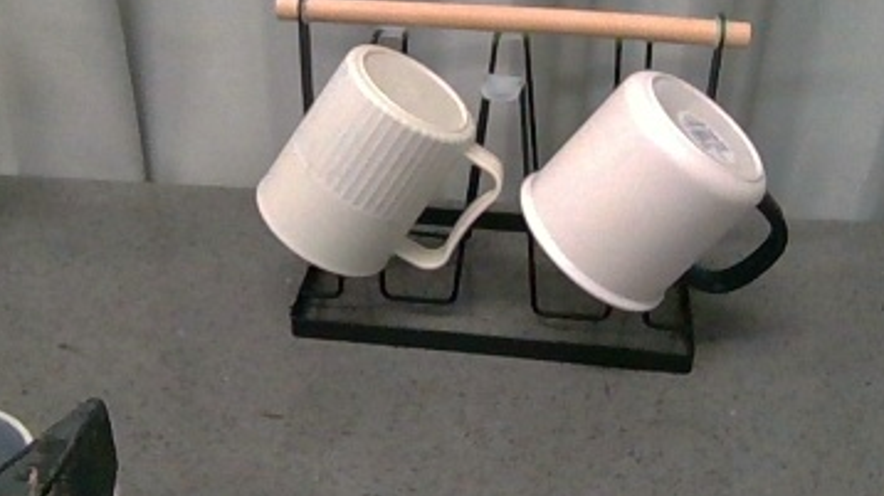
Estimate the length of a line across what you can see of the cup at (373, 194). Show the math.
Physical size ≈ 11.4 cm
Edge pixels: (323, 267), (449, 87)
Size in pixels = √((449 - 323)² + (267 - 87)²) = 220 px
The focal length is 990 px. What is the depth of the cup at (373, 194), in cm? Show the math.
Depth = focal length × physical size / size in pixels = 990 × 11.4 / 220 = 51.3 cm
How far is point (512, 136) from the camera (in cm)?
53.5
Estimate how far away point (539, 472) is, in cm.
47.1
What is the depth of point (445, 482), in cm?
46.6
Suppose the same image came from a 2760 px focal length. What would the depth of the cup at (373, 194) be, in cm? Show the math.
Depth = focal length × physical size / size in pixels = 2760 × 11.4 / 220 = 143.0 cm
